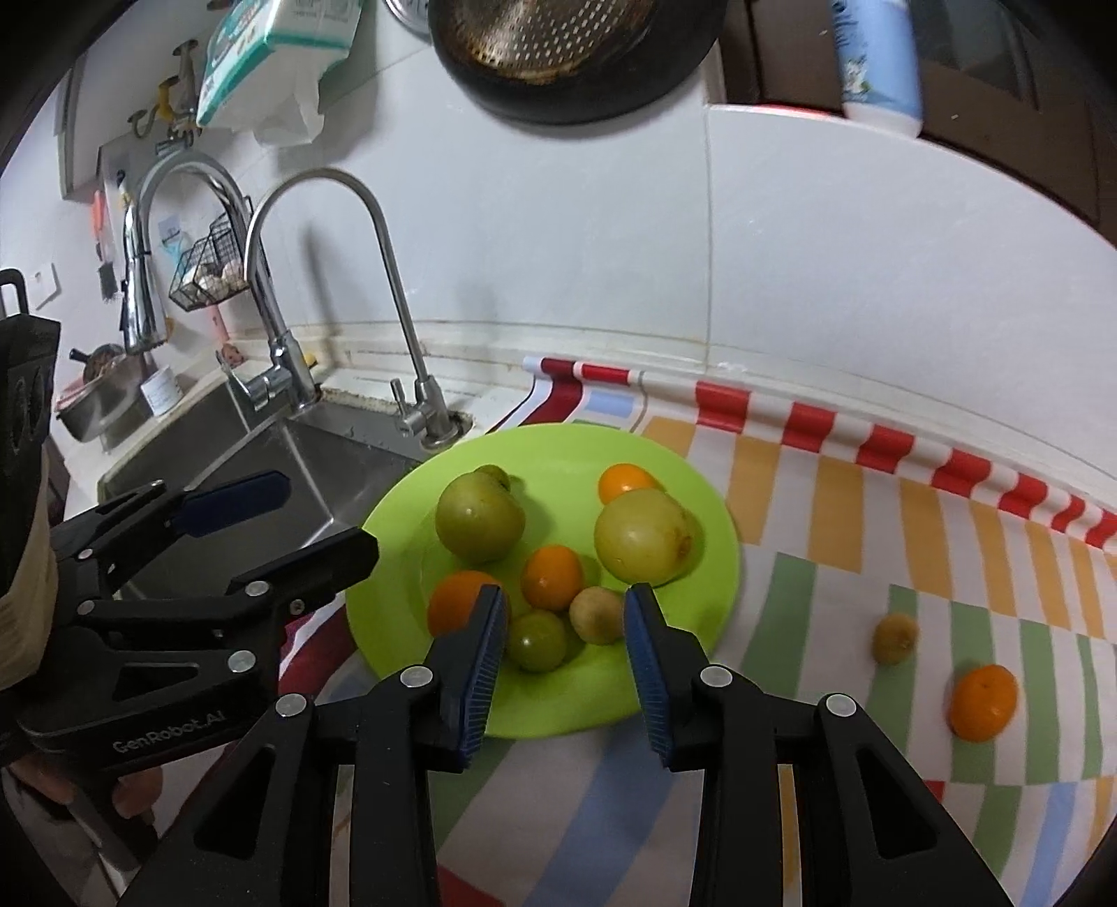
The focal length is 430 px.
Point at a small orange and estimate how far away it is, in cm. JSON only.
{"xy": [552, 578], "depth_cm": 19.8}
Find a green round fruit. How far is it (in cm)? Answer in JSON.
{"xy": [537, 638], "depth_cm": 17.6}
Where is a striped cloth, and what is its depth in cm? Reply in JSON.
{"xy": [851, 534], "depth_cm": 22.8}
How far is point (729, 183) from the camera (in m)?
0.221
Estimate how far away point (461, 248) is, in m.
0.355
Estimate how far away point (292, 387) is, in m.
0.479
